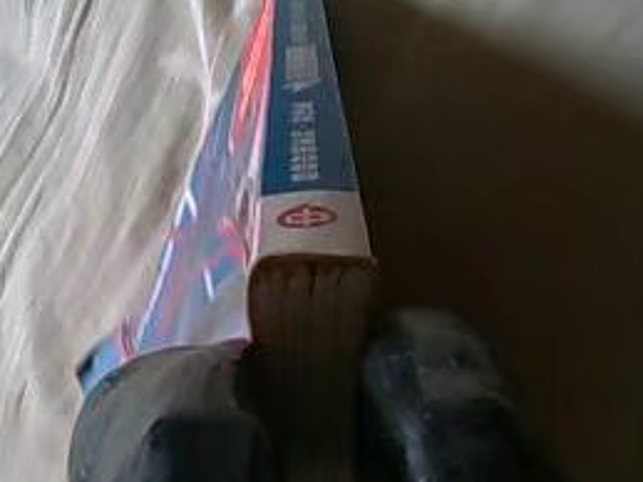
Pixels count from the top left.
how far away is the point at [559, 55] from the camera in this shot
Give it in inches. 8.5 in
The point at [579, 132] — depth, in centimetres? 20.8 cm
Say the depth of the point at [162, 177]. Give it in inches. 12.7 in
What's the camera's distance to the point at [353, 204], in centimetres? 11.3 cm
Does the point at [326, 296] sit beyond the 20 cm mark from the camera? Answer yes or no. no
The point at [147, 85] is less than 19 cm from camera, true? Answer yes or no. no
